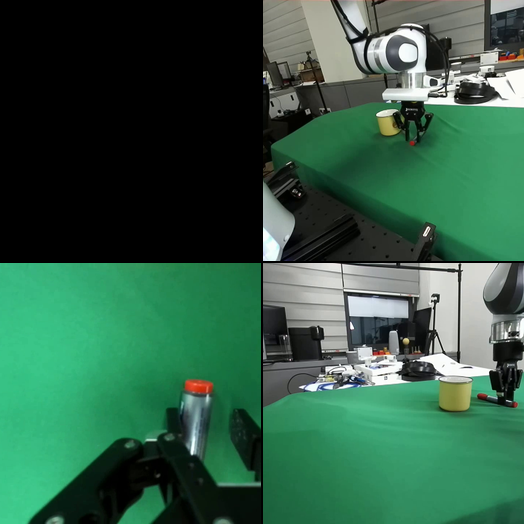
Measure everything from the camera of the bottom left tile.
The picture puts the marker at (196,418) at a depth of 6.2 inches.
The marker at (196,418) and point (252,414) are 1.6 inches apart.
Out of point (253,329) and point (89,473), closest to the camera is point (89,473).
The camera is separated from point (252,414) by 6.7 inches.
